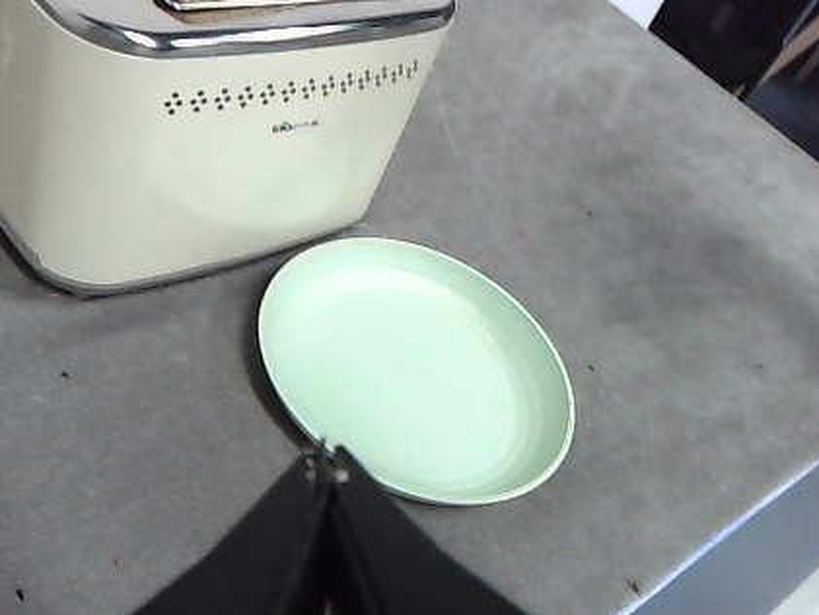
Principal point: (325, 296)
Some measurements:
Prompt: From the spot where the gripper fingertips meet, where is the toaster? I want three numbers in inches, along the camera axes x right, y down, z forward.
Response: (-3.1, -4.1, 11.6)

